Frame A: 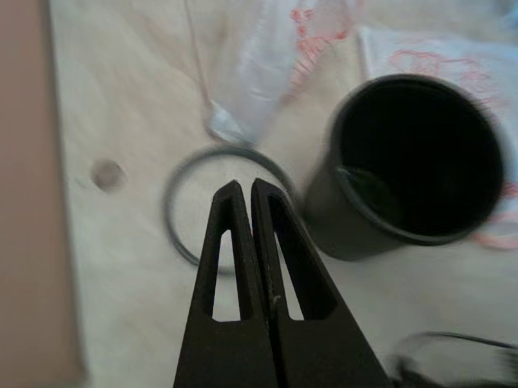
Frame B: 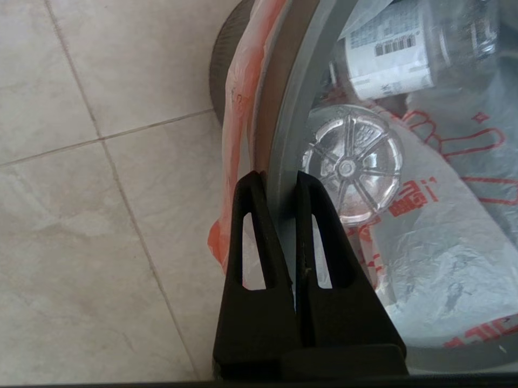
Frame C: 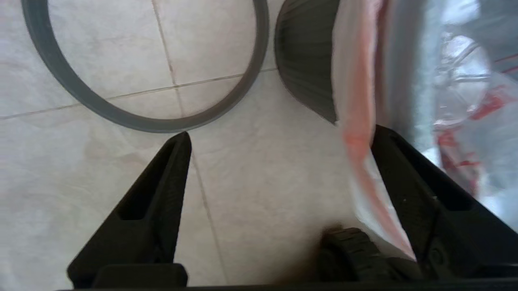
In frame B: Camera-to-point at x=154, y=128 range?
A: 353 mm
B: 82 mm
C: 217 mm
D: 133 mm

A: 353 mm

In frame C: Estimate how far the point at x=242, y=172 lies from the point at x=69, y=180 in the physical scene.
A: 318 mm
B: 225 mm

B: 225 mm

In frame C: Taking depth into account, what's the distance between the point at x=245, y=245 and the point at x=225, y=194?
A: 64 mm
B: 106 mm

B: 106 mm

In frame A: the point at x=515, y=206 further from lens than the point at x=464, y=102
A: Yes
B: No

A: Yes

